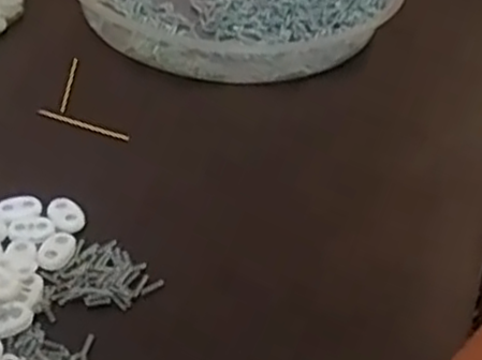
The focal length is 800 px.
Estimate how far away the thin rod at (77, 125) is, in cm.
46.0
